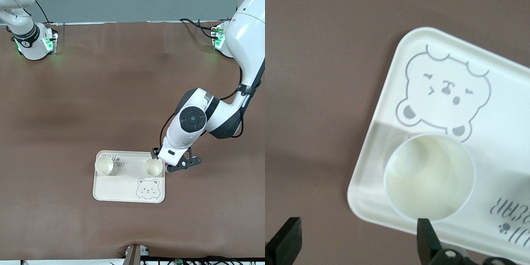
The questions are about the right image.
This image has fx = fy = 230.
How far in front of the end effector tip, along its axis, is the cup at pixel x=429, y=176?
4.3 inches.
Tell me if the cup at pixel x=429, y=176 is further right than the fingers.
Yes.
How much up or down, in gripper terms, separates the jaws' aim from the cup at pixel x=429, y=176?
Up 0.7 inches.
